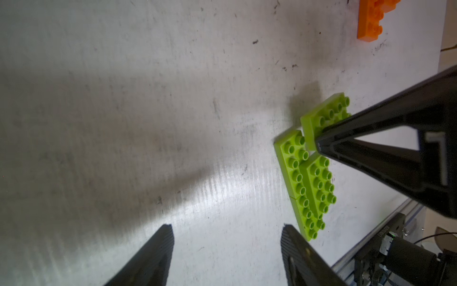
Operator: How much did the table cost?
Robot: The photo can't show what the table cost.
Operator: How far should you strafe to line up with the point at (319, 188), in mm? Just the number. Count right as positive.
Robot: 97
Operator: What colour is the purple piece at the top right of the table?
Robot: orange
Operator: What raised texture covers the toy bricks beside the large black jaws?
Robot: rounded studs
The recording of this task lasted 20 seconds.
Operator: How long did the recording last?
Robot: The recording lasted 20 seconds.
